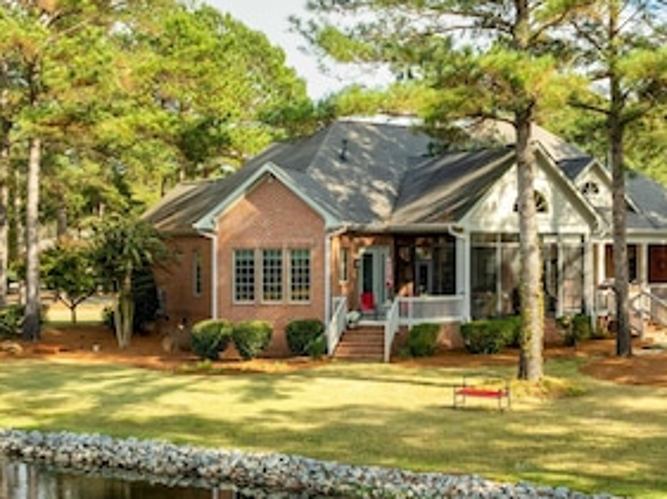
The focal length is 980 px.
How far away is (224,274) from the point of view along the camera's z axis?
96.0 ft

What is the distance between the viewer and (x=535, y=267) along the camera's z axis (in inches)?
857

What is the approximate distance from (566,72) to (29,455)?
13.4 metres

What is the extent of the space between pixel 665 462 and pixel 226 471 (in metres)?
7.09

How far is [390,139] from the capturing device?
113ft

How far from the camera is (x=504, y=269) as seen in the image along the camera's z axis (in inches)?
1194

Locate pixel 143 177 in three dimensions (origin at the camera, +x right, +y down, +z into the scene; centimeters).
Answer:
(-895, -349, 4858)

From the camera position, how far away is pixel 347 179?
1222 inches

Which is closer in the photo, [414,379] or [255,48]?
[414,379]

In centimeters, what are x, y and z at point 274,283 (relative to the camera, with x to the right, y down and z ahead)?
(-166, 100, 2897)

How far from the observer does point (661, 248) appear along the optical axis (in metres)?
36.8

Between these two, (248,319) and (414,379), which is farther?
(248,319)

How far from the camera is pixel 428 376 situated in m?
24.2

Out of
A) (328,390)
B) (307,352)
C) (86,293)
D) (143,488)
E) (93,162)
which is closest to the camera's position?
(143,488)

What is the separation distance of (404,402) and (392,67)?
281 inches

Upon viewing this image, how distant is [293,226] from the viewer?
28.5 meters

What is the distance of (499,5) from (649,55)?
12.2 ft

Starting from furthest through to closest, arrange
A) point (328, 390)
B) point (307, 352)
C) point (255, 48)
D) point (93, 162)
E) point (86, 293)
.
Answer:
1. point (255, 48)
2. point (93, 162)
3. point (86, 293)
4. point (307, 352)
5. point (328, 390)

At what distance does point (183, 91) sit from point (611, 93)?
12956mm

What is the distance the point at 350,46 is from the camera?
20.5 metres

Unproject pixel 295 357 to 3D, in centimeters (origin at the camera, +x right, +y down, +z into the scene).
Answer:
(-101, 304, 2803)

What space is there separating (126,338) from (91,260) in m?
2.87
